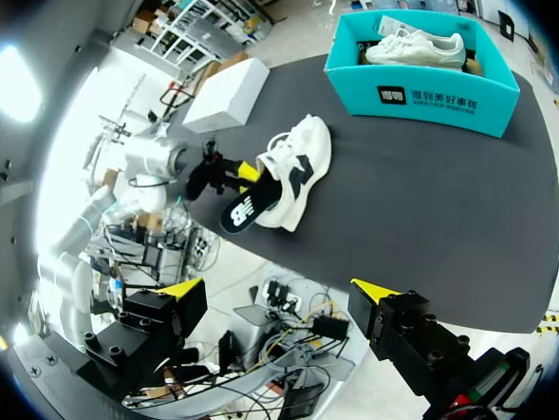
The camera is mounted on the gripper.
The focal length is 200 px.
Q: Estimate how far the surface at (358,250) lies from the surface at (184,82) in the physical scene. Answer in centimetres. Number only.
A: 552.6
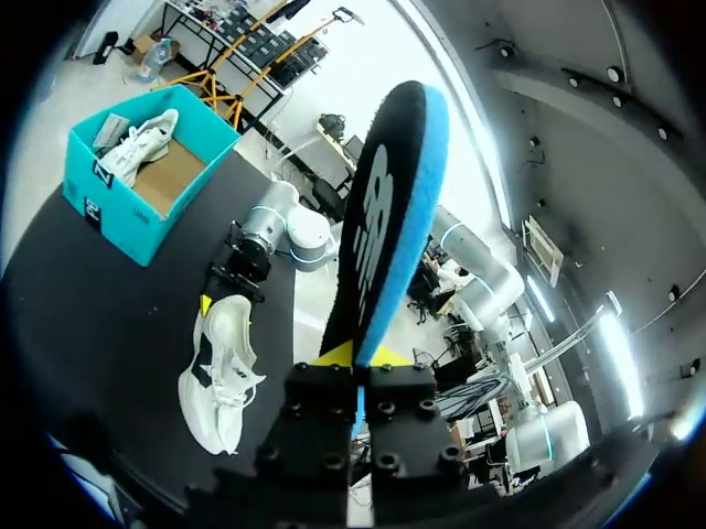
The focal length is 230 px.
Q: Estimate how far the surface at (491,301) lies from the surface at (424,284) in the physical scene. Answer in centimetres. Number only.
A: 317.0
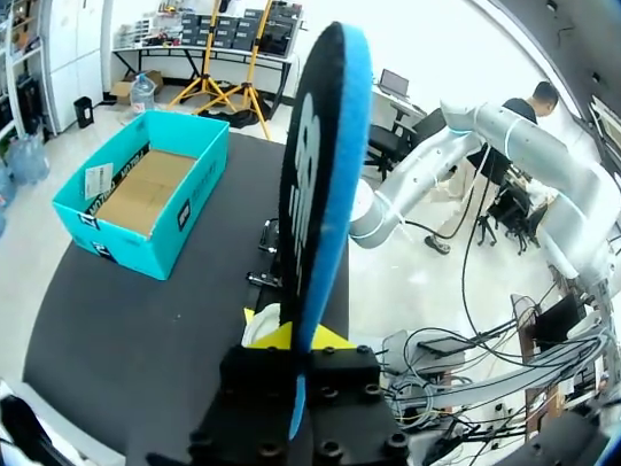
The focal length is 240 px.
Q: Estimate how far the surface at (206,359) lies from the surface at (370,344) in the physical scene. Answer in centimetres. Number only.
A: 102.4
